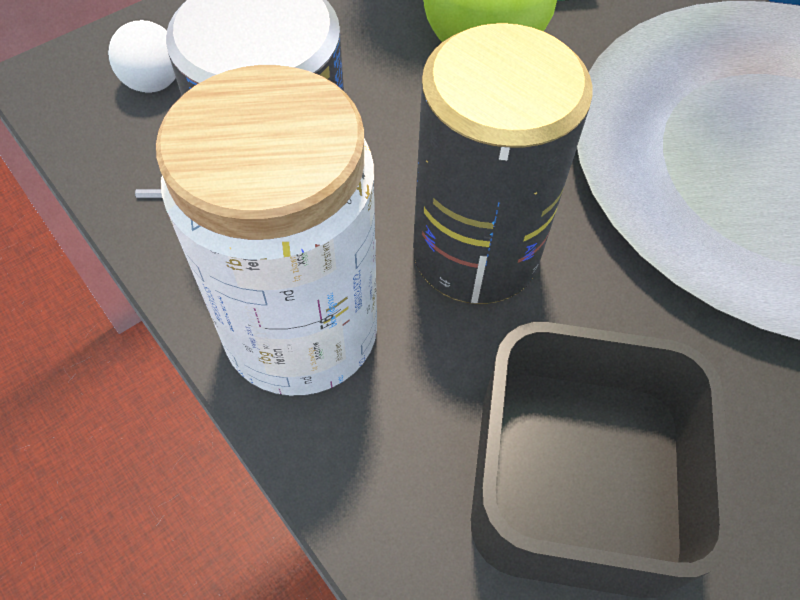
- what's the real distance the ball seen at (141, 56) to the jar seen at (276, 221)
Report lengths in centimeters. Roughly is fine.
- 24 centimeters.
- Hey, which is nearer the camera, the jar seen at (276, 221) or the spot at (94, 323)?
- The jar seen at (276, 221).
- I'm checking: the ball seen at (141, 56) further than 20 centimeters from the camera? True or false?
- True.
- From this vantage point, how far off is the can seen at (494, 157)? Report lengths in centimeters. Roughly is fine.
- 27 centimeters.
- How far into the scene is the spot at (620, 382), counting from the camera? Report lengths in centimeters. Roughly is fine.
- 34 centimeters.
- Can you tell if the spot at (383, 231) is closer to the camera than the spot at (590, 18)? True or false?
- True.
- What's the 3D distance the spot at (611, 145) to the can seen at (494, 157)? Report lengths in centimeters. Roughly is fine.
- 16 centimeters.
- For this image, determine the depth of the spot at (62, 135). Report lengths in centimeters. Roughly is fine.
- 42 centimeters.
